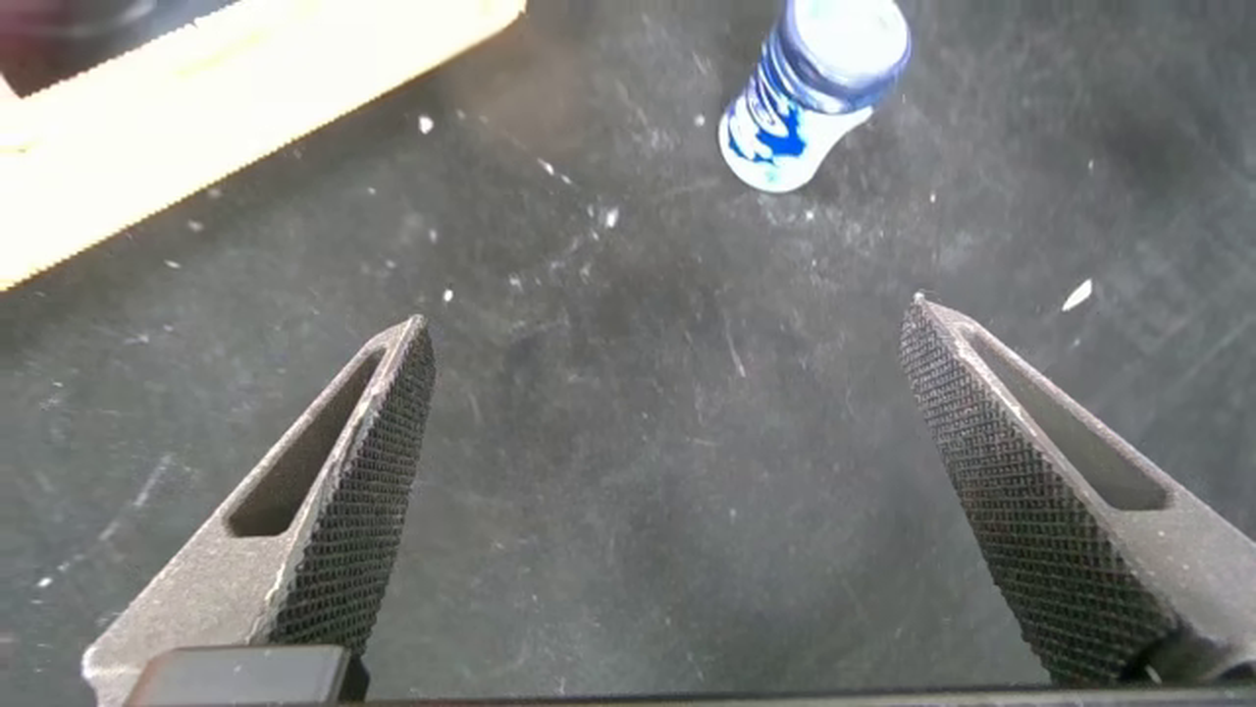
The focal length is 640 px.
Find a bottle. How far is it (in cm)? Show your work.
Pixel: (838, 40)
Opposite edges: (761, 59), (865, 118)
Apparent span = √((865 − 761)² + (118 − 59)²) = 120 px
True span ≈ 4.5 cm
Distance from the camera = focal length × true span ÷ apparent span = 640 × 4.5 ÷ 120 = 24.0 cm
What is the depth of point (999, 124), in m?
0.33
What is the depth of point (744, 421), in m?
0.27
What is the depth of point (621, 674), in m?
0.24
